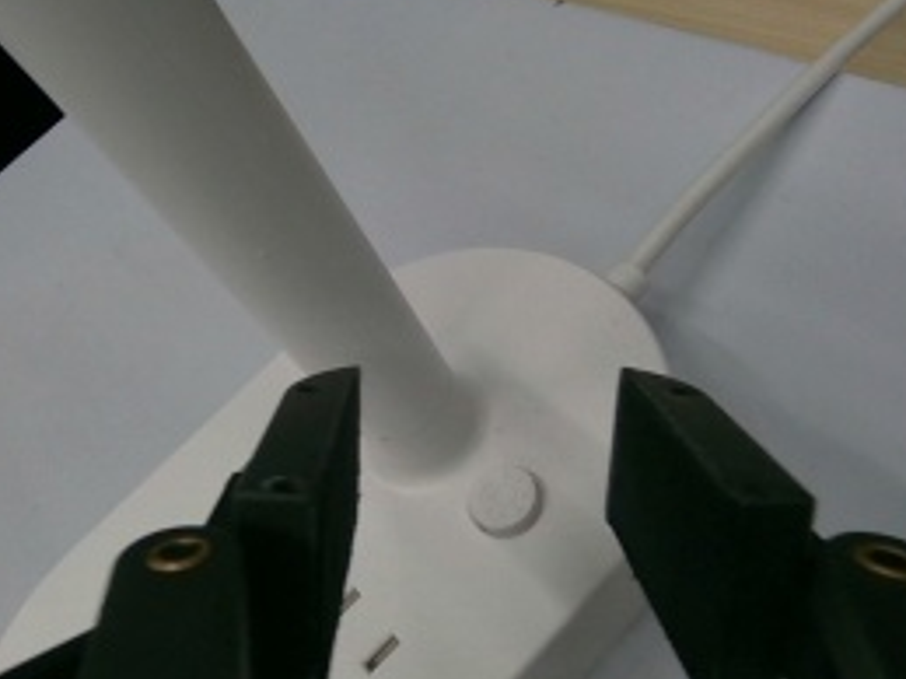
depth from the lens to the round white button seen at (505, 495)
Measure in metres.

0.144 metres

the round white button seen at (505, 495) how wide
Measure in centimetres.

1.4 centimetres

